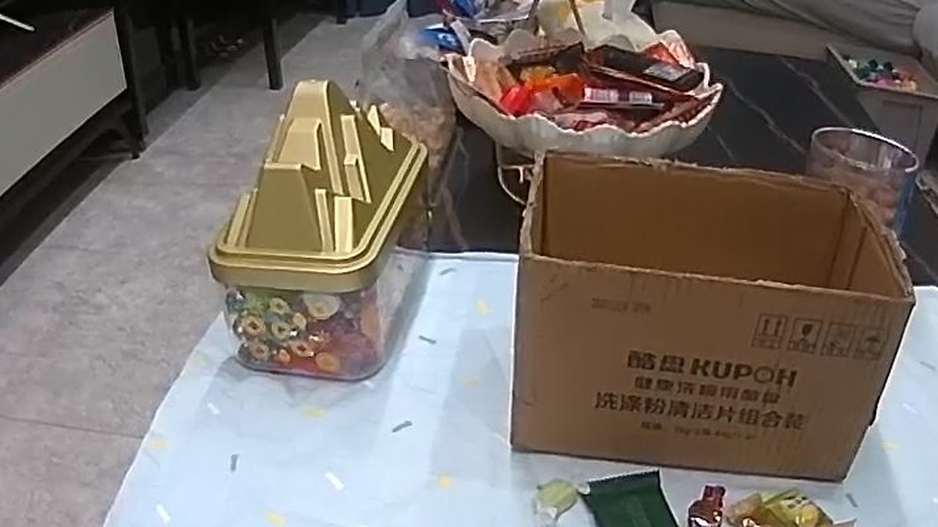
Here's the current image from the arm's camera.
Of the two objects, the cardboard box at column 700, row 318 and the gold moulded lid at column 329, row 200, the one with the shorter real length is the gold moulded lid.
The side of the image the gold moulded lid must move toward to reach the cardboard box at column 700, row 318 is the right.
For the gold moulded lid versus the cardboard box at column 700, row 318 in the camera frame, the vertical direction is up.
